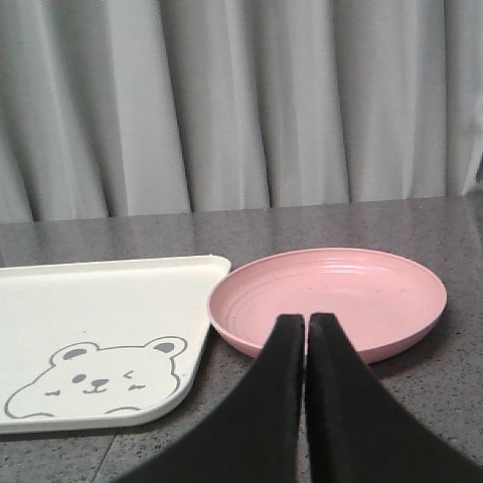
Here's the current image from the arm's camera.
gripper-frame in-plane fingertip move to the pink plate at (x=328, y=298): right 2.4 cm and down 15.4 cm
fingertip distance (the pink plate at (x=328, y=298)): 33.7 cm
